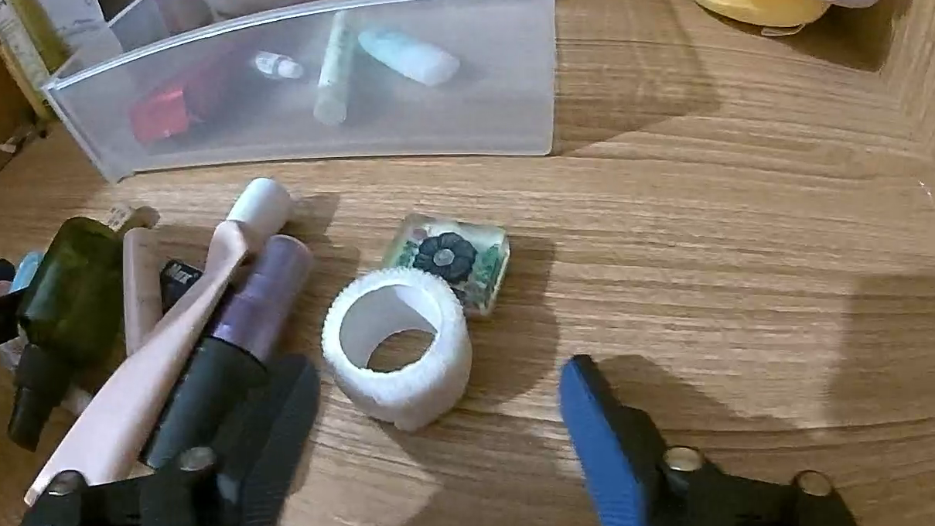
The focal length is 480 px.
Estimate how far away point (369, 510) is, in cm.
11.2
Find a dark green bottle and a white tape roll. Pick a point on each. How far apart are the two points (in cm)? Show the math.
Dark green bottle: pixel (73, 300), depth ≈ 14.4 cm
White tape roll: pixel (390, 300), depth ≈ 13.1 cm
Offset across the image ≈ 12.7 cm
Depth offset = 14.4 - 13.1 = 1.3 cm
Distance = √(offset across the image² + depth offset²) = √(12.7² + 1.3²) = 12.8 cm
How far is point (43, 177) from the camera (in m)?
0.278
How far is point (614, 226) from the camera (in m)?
0.155
